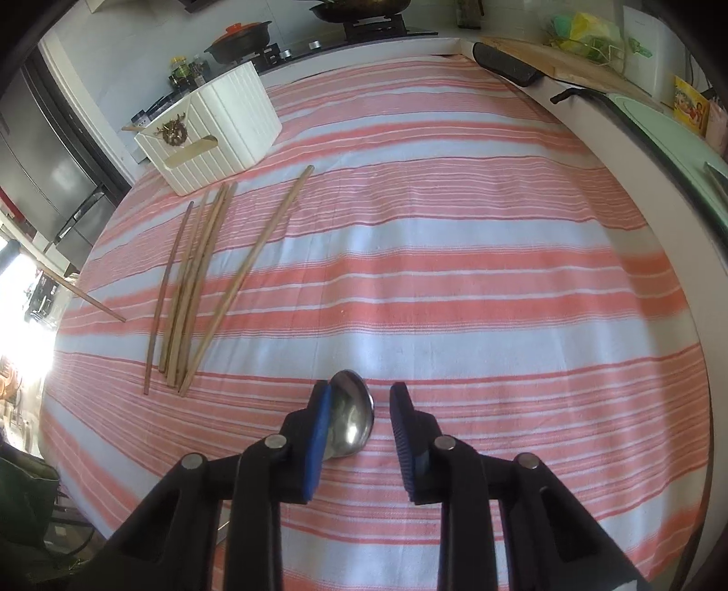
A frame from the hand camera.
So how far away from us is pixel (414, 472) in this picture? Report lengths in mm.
Pixel (414, 472) sits about 69 millimetres away.

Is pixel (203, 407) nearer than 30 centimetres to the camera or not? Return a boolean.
True

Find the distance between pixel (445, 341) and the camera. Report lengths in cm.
14.1 centimetres.

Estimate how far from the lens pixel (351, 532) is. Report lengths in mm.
Approximately 104 millimetres.

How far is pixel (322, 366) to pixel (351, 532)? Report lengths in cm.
Around 9.1 centimetres.

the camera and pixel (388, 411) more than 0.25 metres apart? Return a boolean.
False

